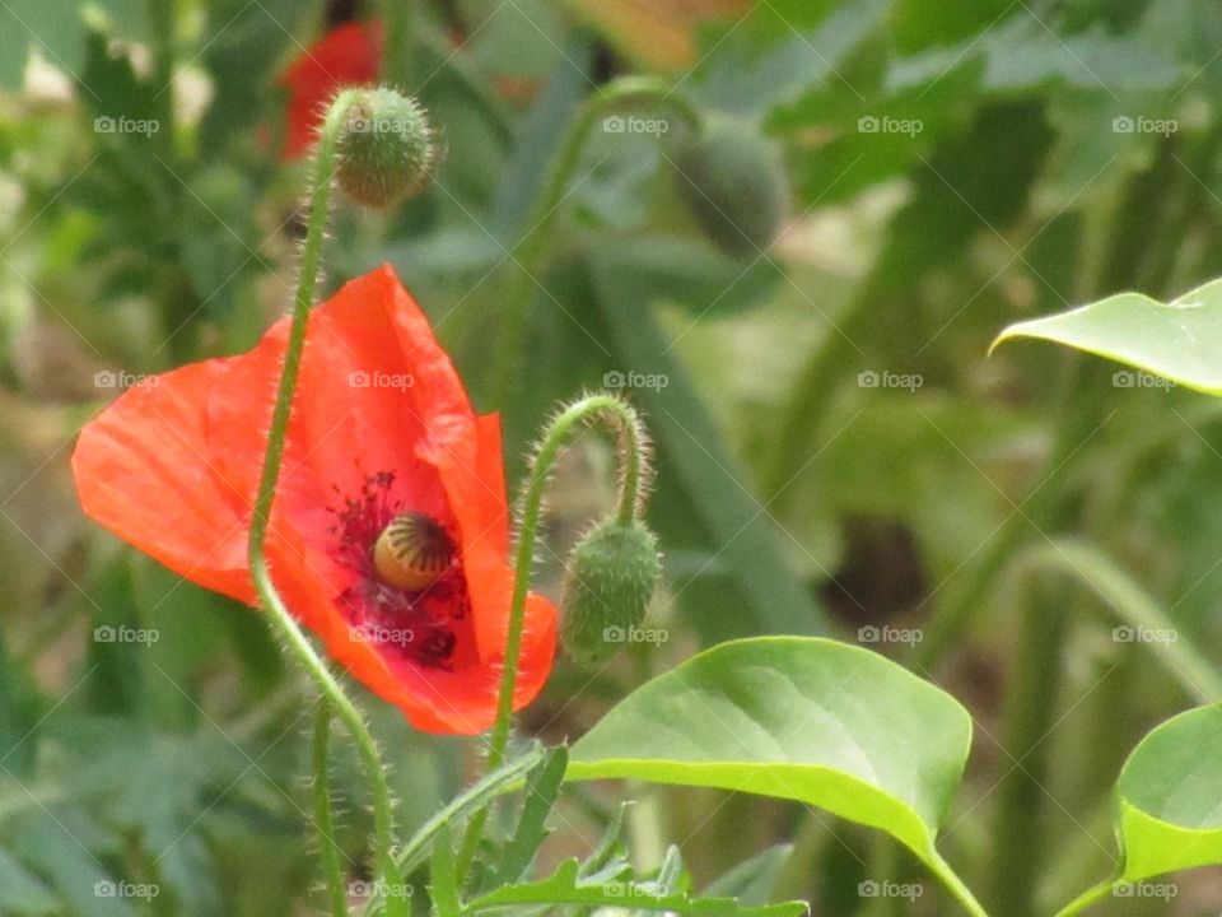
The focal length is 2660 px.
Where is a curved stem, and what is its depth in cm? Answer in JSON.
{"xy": [527, 544], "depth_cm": 31.6}
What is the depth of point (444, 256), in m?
0.464
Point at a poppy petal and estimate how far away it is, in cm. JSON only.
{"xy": [167, 480], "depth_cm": 33.3}
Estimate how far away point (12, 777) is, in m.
0.410
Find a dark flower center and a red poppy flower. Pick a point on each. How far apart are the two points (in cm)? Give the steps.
Dark flower center: pixel (400, 576), depth ≈ 35.1 cm
Red poppy flower: pixel (336, 501), depth ≈ 35.6 cm
Gap across the image ≈ 1.3 cm
Depth gap = 35.6 - 35.1 = 0.5 cm
Distance = √(gap across the image² + depth gap²) = √(1.3² + 0.5²) = 1.4 cm
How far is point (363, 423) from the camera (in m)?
0.352
